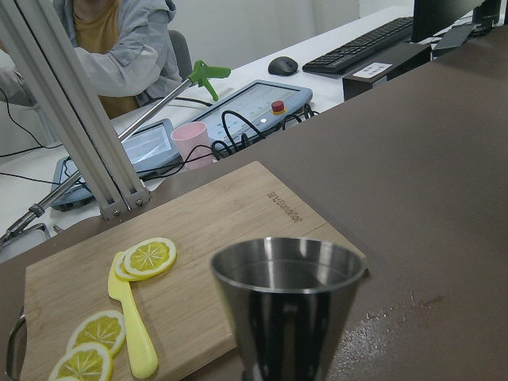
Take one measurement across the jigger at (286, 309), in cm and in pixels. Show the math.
Actual span: about 5.1 cm
Endpoints: (225, 309), (348, 309)
Span in pixels = 348 - 225 = 123 px
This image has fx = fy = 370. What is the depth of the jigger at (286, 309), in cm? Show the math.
Distance = focal length * actual span / span in pixels = 370 * 5.1 / 123 = 15.3 cm
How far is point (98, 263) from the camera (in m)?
0.43
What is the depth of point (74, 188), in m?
0.77
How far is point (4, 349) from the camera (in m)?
0.38
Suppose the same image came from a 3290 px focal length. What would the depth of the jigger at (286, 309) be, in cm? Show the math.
Distance = focal length * actual span / span in pixels = 3290 * 5.1 / 123 = 136.4 cm
